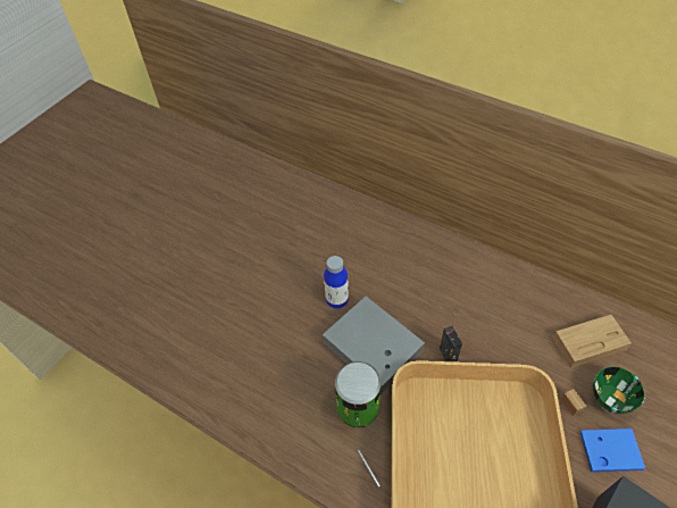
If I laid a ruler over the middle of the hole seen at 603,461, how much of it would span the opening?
1.6 centimetres

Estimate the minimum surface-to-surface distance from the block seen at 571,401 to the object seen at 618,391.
2.2 centimetres

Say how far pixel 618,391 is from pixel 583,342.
10.0 centimetres

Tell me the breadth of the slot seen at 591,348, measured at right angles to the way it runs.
1.6 centimetres

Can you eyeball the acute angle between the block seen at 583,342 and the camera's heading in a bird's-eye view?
75°

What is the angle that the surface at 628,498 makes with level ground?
0°

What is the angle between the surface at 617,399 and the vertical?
90°

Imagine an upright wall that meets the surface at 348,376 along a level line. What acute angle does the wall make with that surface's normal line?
0°

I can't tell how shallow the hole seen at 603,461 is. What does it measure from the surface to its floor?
0.8 centimetres

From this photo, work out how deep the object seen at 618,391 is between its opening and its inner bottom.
4.2 centimetres

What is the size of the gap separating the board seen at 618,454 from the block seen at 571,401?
2.8 centimetres

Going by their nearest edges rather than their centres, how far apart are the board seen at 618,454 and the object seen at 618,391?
2.4 centimetres

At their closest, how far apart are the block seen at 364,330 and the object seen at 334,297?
2.9 centimetres

